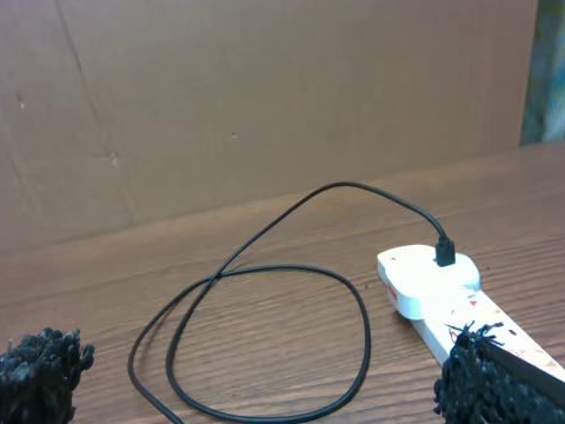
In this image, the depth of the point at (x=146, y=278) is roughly 47.4 centimetres.
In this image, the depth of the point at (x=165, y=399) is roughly 30.8 centimetres.
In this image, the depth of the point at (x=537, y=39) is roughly 59.0 centimetres.
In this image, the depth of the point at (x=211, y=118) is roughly 57.8 centimetres.
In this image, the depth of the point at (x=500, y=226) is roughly 45.1 centimetres.
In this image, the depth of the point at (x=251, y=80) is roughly 56.3 centimetres.
